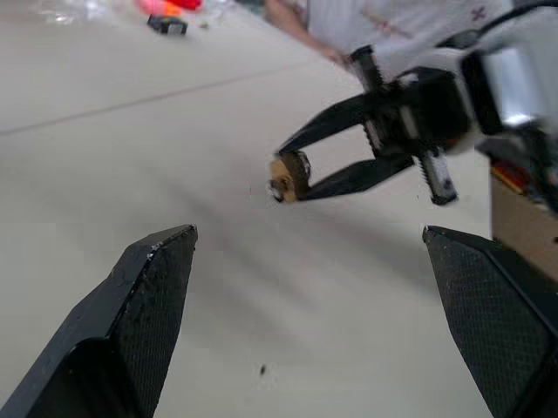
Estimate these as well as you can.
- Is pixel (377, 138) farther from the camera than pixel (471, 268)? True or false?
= true
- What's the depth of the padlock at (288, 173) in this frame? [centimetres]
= 18.0
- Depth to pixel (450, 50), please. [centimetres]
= 18.6
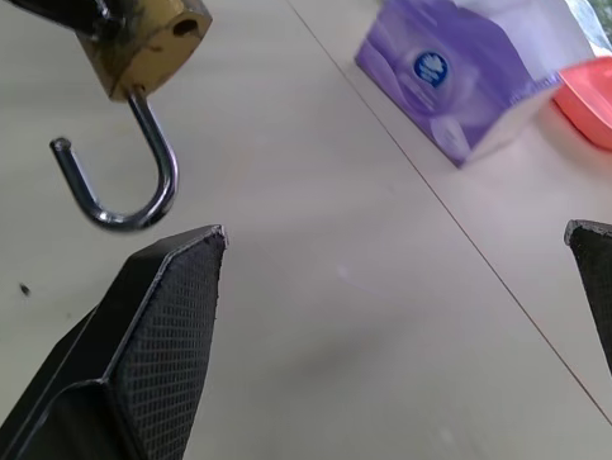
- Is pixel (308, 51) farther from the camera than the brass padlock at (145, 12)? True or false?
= true
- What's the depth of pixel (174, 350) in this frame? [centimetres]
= 7.6
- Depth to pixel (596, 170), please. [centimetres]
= 40.5
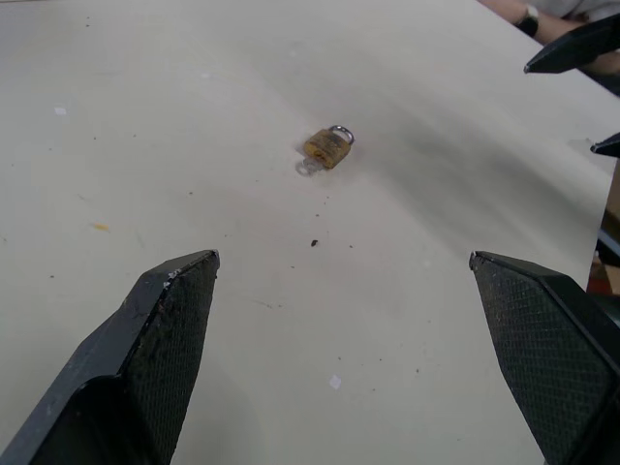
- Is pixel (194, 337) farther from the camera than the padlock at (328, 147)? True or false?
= false
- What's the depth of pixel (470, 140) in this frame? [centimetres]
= 31.9
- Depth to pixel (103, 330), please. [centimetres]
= 6.4
